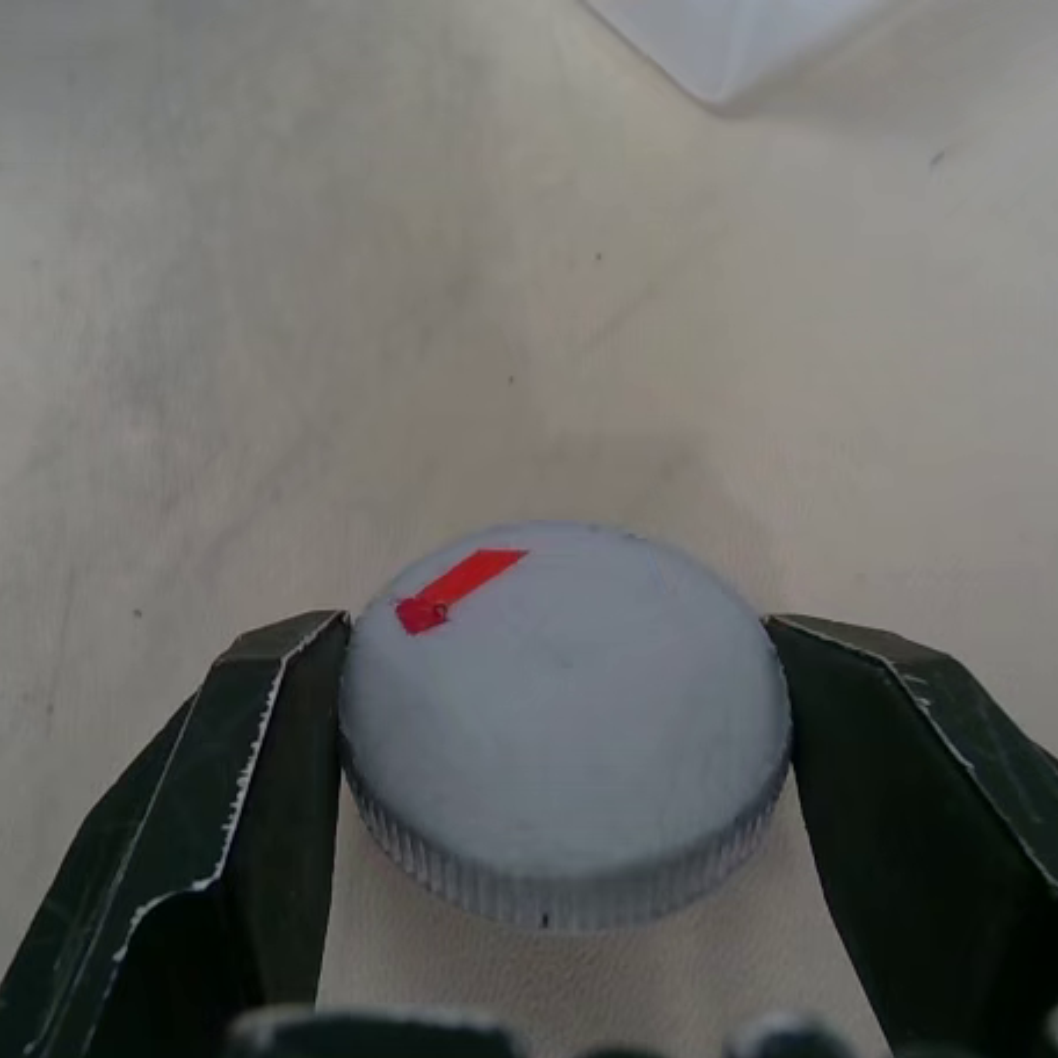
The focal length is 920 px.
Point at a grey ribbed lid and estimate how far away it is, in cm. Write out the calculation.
Location: (562, 701)
Endpoints: (342, 704), (788, 749)
Apparent size = sqrt((788 - 342)^2 + (749 - 704)^2) = 448 px
Physical size ≈ 4.3 cm
Distance = focal length * physical size / apparent size = 920 * 4.3 / 448 = 8.8 cm
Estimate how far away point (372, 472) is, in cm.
13.3
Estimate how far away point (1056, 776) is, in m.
0.065
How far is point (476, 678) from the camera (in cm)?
8.9
